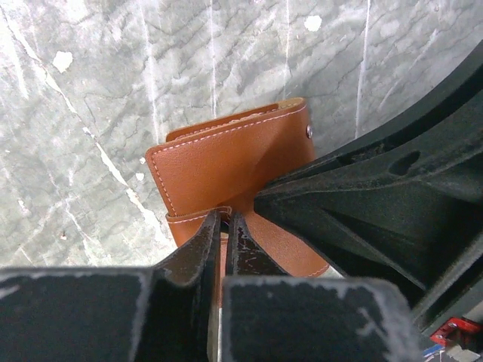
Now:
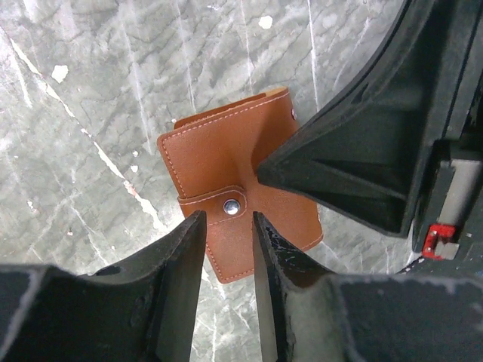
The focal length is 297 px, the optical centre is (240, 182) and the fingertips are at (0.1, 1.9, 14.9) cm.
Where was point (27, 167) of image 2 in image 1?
[19, 164]
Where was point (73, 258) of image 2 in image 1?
[65, 262]
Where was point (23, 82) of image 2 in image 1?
[18, 68]
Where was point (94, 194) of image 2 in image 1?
[93, 200]
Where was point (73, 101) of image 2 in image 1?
[76, 95]
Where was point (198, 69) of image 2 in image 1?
[226, 71]
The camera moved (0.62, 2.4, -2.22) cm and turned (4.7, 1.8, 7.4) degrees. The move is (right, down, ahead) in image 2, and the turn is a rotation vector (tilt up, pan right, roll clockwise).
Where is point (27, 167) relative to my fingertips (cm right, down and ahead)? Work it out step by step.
In image 1: (19, 164)
Lens distortion: small
Corrected for the turn = (19, 164) rotated by (-4.7, -1.8, -7.4) degrees = (5, 218)
Parallax in y = 218 − 167 = 51 px
Pixels from centre = 218 − 182 = 36 px
Depth = (focal length × move down − pixels from centre × move ahead) / parallax = (297 × 2.4 − 36 × (-2.22)) / 51 = (712.8 − (-79.92)) / 51 = 792.72 / 51 = 15.5 cm
Right of the camera ≈ -11.3 cm
Down from the camera ≈ -0.8 cm
From the fingertips = (right, down, depth) − fingertips = (-11.3, -0.8, 15.5) − (0.1, 1.9, 14.9) = (-11.4, -2.7, 0.6) cm
Between the fingers? no
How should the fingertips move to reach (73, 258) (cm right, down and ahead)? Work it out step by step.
In image 1: (65, 262)
Lens distortion: small
Corrected for the turn = (65, 262) rotated by (-4.7, -1.8, -7.4) degrees = (61, 314)
Parallax in y = 314 − 258 = 56 px
Pixels from centre = 314 − 182 = 132 px
Depth = (focal length × move down − pixels from centre × move ahead) / parallax = (297 × 2.4 − 132 × (-2.22)) / 56 = (712.8 − (-293.04)) / 56 = 1005.84 / 56 = 18.0 cm
Right of the camera ≈ -10.3 cm
Down from the camera ≈ 4.6 cm
From the fingertips = (right, down, depth) − fingertips = (-10.3, 4.6, 18.0) − (0.1, 1.9, 14.9) = (-10.4, 2.7, 3.1) cm
Between the fingers? no
